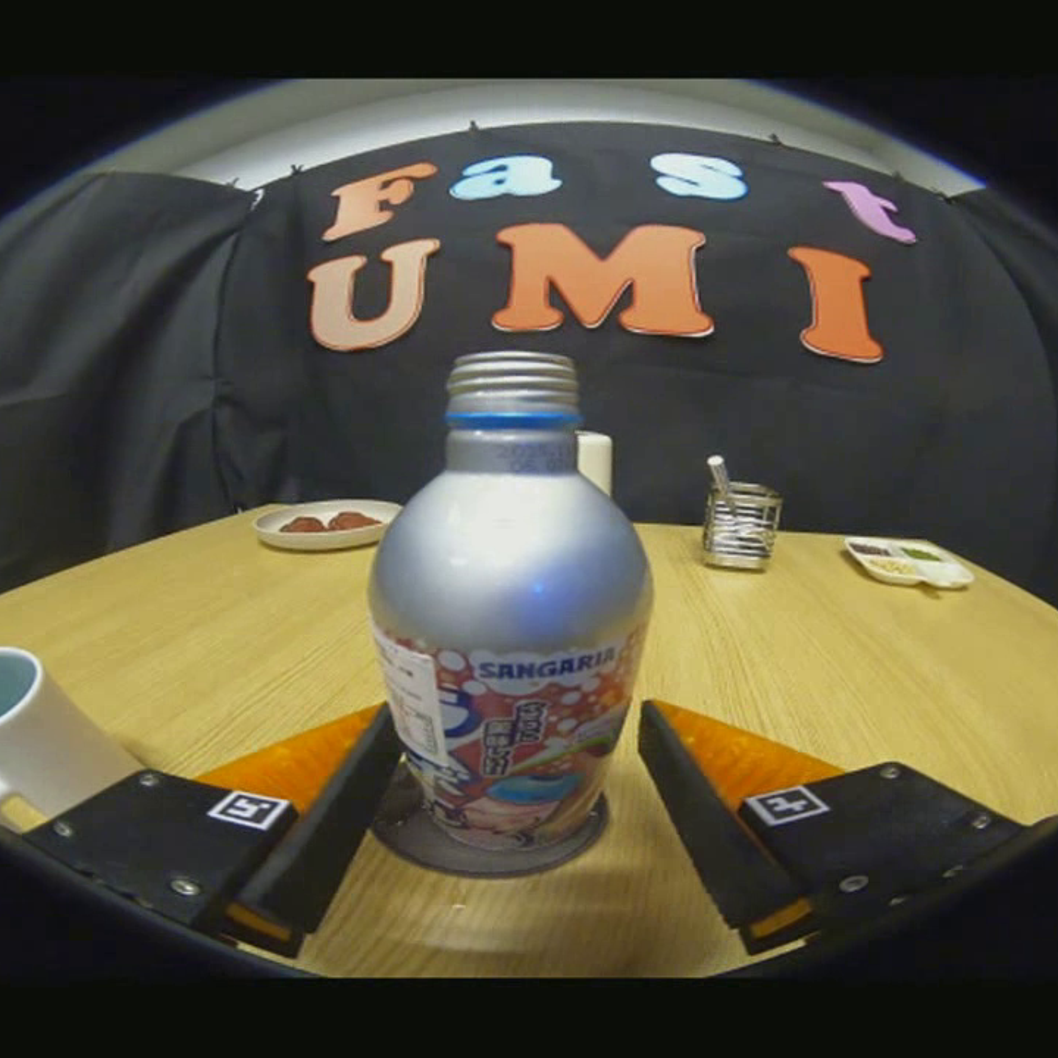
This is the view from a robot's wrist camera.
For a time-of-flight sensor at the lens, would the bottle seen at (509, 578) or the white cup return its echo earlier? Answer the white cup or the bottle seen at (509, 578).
the bottle
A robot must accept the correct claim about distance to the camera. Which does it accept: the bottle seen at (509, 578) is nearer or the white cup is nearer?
the bottle is nearer
